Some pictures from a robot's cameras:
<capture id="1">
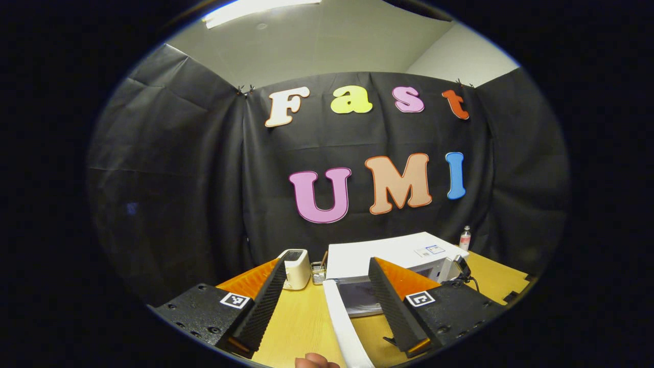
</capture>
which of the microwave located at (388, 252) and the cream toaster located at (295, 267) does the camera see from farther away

the cream toaster

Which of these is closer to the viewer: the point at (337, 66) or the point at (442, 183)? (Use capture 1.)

the point at (442, 183)

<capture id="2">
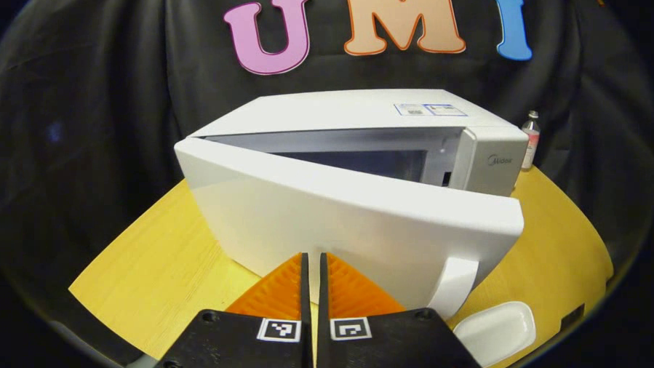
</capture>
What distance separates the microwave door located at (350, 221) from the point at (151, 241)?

0.480 metres

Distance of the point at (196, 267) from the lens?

0.344 metres

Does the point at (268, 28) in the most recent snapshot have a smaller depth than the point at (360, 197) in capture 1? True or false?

true

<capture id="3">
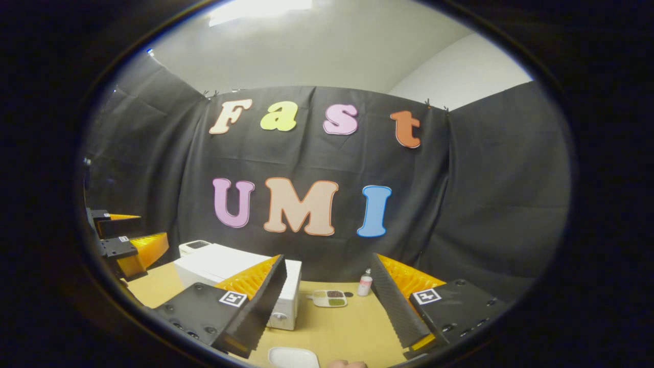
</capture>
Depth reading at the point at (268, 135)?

0.798 metres

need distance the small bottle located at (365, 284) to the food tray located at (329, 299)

0.189 metres

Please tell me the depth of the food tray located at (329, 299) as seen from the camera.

0.597 metres

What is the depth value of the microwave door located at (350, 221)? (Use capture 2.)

0.139 metres

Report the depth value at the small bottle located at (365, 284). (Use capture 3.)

0.646 metres

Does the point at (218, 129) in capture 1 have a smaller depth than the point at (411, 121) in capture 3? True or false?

true

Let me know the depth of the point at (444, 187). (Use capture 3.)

0.789 metres

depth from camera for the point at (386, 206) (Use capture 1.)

0.752 metres

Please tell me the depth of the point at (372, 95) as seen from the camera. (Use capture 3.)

0.832 metres

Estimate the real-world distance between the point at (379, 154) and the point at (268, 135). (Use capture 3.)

0.602 metres

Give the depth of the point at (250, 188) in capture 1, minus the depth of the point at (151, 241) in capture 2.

0.454 metres

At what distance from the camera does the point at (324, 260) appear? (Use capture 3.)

0.777 metres

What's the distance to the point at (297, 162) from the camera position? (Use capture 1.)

0.817 metres

